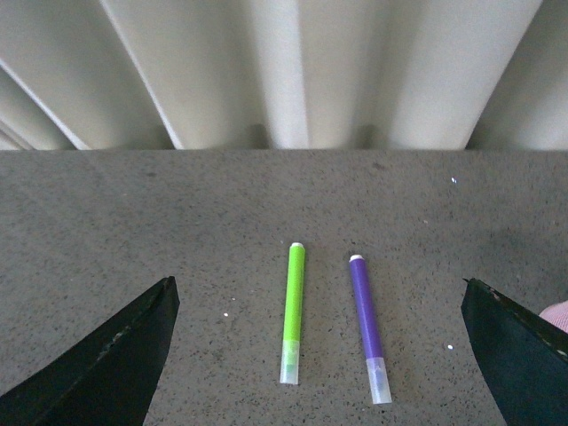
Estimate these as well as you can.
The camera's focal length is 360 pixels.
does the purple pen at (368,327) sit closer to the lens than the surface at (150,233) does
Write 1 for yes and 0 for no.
1
